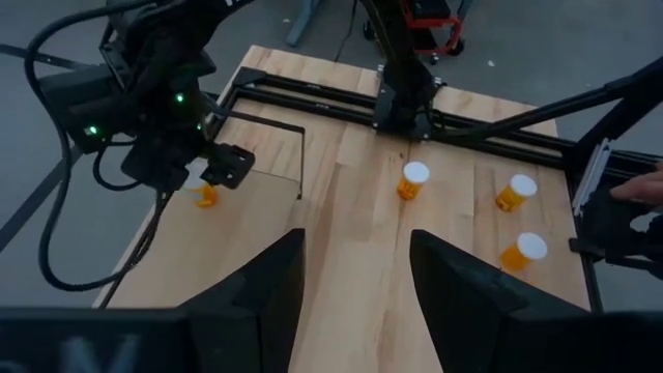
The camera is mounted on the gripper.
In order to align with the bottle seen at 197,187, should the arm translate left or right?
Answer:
left
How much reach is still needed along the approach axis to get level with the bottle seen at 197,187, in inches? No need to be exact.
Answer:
14
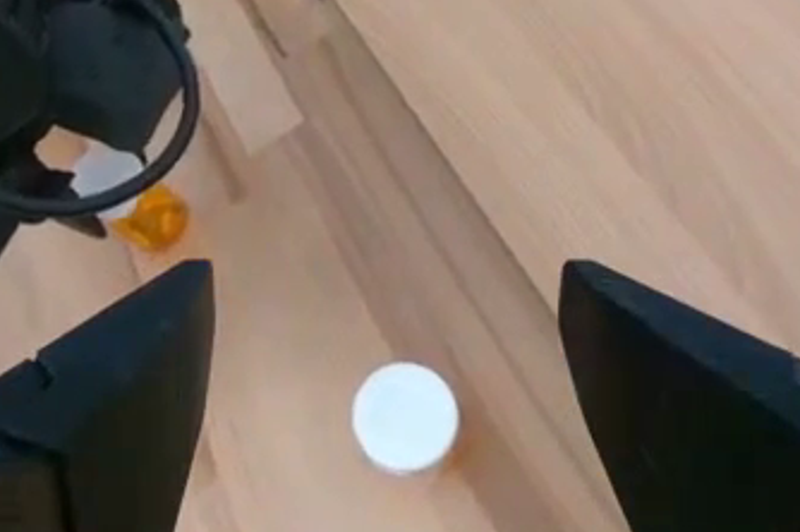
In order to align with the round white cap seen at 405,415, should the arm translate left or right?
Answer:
right
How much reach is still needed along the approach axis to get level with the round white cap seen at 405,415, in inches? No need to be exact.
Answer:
7
